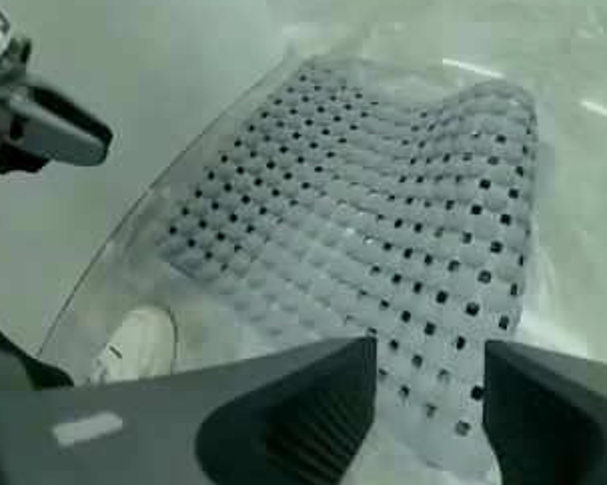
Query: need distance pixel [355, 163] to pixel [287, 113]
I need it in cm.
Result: 12.3 cm
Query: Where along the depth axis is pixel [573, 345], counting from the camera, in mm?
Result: 183 mm
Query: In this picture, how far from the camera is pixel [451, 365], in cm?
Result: 19.4 cm
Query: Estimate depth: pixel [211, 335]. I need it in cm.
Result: 35.8 cm
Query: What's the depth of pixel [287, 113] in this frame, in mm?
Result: 400 mm
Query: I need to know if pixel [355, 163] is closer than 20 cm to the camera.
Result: nope
